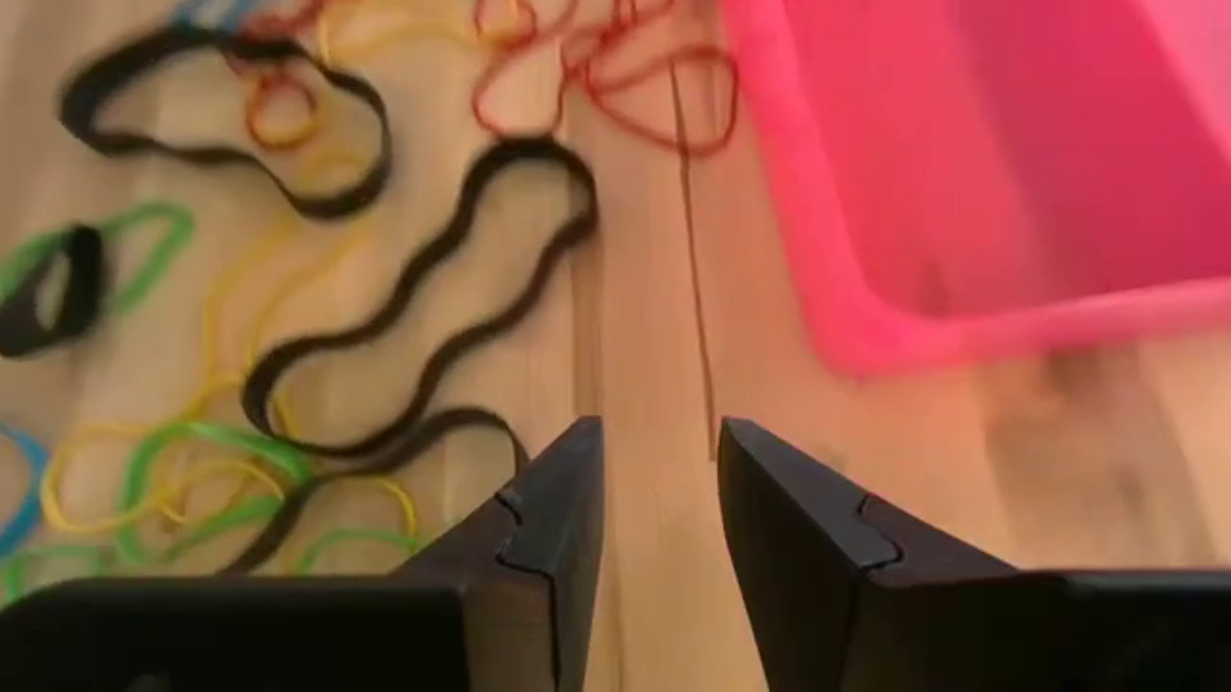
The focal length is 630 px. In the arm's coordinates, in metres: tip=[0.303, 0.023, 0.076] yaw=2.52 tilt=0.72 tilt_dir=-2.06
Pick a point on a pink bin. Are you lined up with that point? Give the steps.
Pink bin: pixel (997, 131)
Spot straight below the gripper: (683, 505)
Error right in the picture: about 0.124 m
Error up in the picture: about 0.137 m
Picture right, in the arm's axes = (cos(yaw), sin(yaw)) = (cos(2.52), sin(2.52)) = (-0.813, 0.582)
Picture up, in the arm's axes = (-sin(yaw), cos(yaw)) = (-0.582, -0.813)
Move = error right * picture right + error up * picture up = 0.124 * (-0.813, 0.582) + 0.137 * (-0.582, -0.813) = (-0.181, -0.039) m
Goal = tip + move = (0.303, 0.023) + (-0.181, -0.039) = (0.122, -0.016) m
Distance to move = sqrt((-0.181)^2 + (-0.039)^2) = 0.185 m
Lined up (within 0.02 m)? 0.185 >= 0.02, so no
